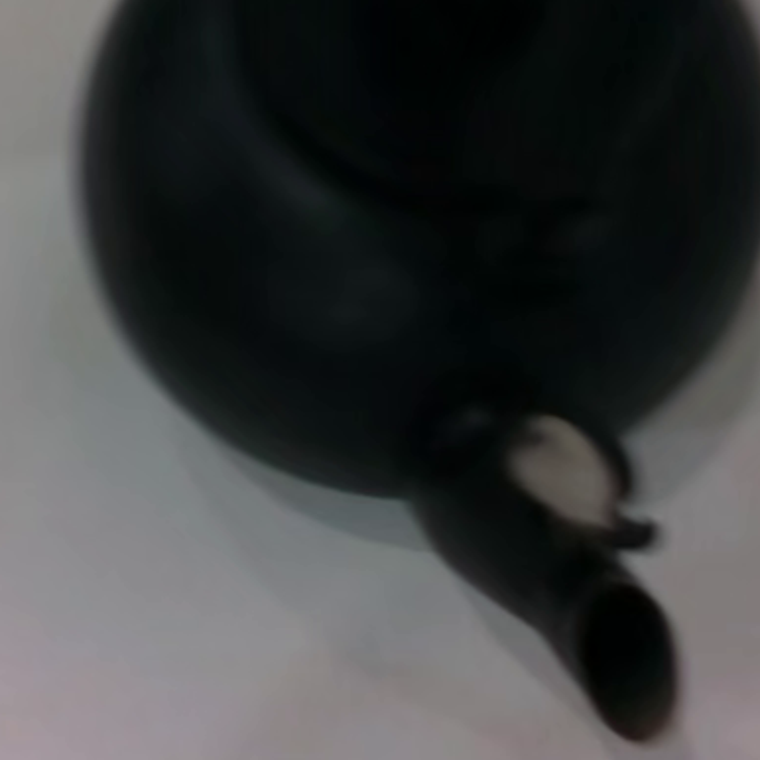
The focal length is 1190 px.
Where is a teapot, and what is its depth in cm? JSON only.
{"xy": [550, 247], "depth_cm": 18.4}
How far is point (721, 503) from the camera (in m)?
0.26
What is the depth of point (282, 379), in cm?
19.8
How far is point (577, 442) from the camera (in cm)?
18.2
